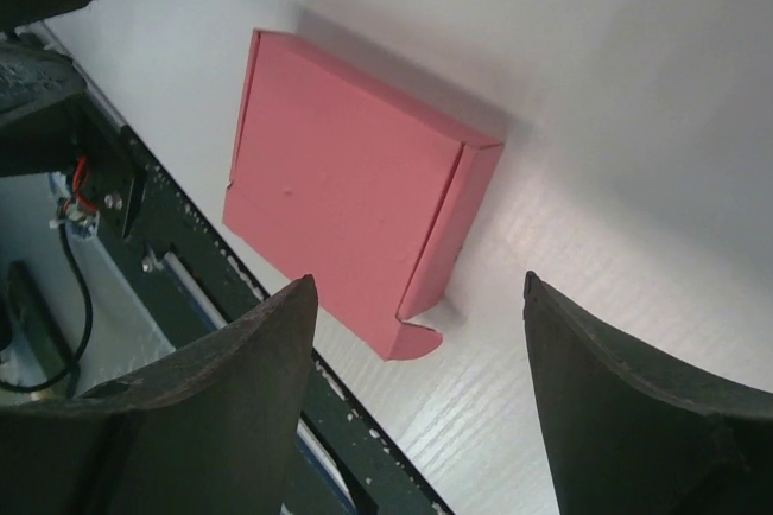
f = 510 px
Question: Left of the end effector or right of it, where's the pink paper box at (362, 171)?
Answer: The side of the gripper that the pink paper box is on is the left.

Question: camera to the pink paper box distance pls
Answer: The pink paper box has a depth from the camera of 8.4 inches.

